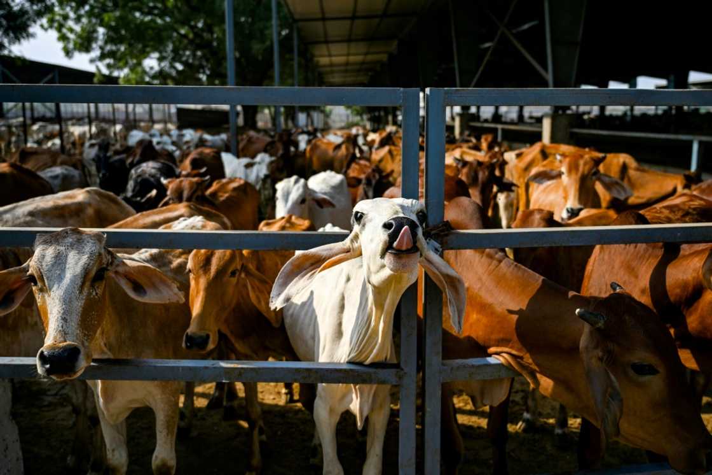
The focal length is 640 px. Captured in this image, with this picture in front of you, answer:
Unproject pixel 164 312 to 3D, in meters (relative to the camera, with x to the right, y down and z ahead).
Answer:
(-1.16, 0.46, 3.92)

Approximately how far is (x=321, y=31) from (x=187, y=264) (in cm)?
2245

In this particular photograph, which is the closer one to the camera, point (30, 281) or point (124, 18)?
point (30, 281)

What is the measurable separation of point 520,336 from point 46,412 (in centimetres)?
404

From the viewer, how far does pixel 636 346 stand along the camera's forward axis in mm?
2721

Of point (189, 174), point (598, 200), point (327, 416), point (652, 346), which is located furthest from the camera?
point (189, 174)

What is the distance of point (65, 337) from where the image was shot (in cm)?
269

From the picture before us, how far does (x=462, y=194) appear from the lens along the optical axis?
6211 millimetres

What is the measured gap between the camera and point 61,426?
5.00 m

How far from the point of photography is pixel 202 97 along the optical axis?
2730 mm

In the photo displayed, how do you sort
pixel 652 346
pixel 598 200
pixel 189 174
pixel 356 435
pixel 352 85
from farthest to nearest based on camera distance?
pixel 352 85
pixel 189 174
pixel 598 200
pixel 356 435
pixel 652 346

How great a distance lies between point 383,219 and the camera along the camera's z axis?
2578mm

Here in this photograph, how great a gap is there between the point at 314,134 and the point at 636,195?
50.8ft

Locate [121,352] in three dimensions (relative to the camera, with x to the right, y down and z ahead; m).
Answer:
(-1.24, 0.61, 3.42)

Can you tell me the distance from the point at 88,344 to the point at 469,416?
325 cm

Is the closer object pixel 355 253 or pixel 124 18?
pixel 355 253

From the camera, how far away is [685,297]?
353 centimetres

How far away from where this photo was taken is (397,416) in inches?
198

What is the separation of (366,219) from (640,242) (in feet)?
4.07

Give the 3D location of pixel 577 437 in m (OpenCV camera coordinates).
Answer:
(1.63, 1.47, 4.74)

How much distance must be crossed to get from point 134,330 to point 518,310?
6.79 ft

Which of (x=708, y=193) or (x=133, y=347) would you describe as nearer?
(x=133, y=347)

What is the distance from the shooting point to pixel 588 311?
106 inches
